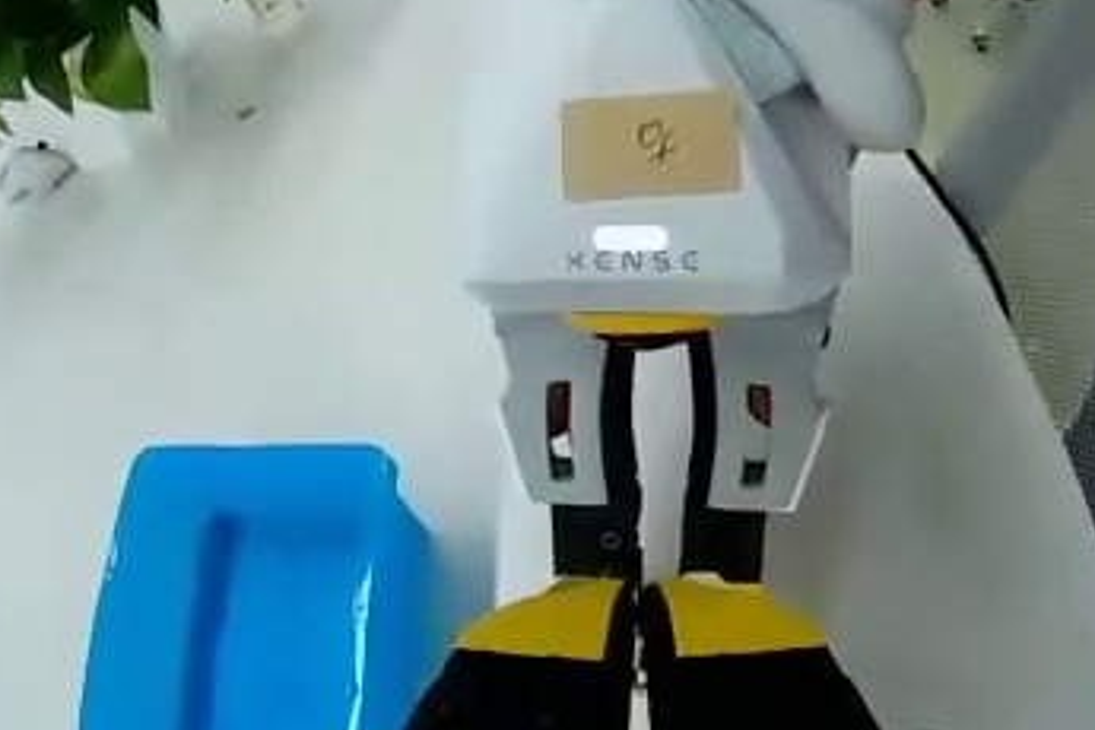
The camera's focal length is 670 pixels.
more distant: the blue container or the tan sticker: the blue container
